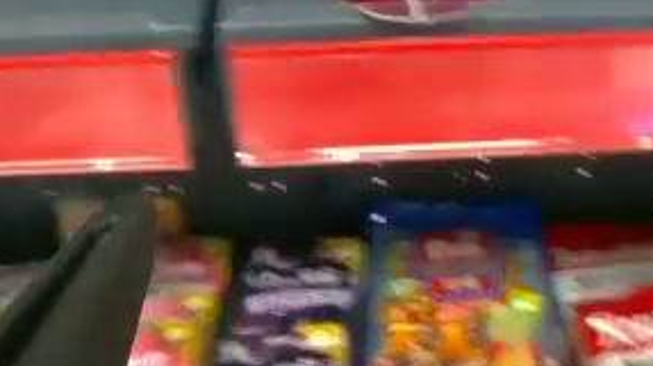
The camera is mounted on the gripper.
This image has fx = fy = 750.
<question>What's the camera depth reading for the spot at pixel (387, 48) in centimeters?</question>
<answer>Somewhere near 24.8 cm.</answer>
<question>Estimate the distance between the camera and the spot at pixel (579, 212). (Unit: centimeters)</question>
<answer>Looks like 74.1 cm.</answer>
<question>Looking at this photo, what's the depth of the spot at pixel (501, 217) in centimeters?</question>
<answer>Approximately 70.0 cm.</answer>
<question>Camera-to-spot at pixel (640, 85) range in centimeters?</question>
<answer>Roughly 24.6 cm.</answer>
